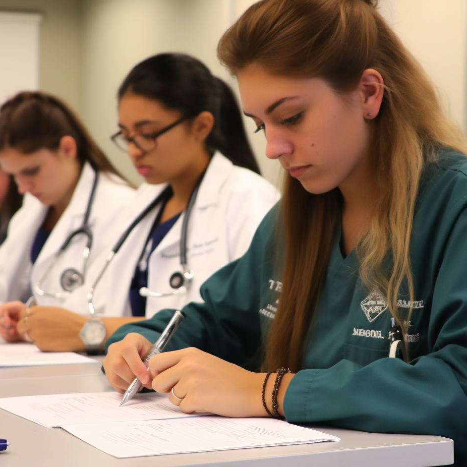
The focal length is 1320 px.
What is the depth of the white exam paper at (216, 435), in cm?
136.5
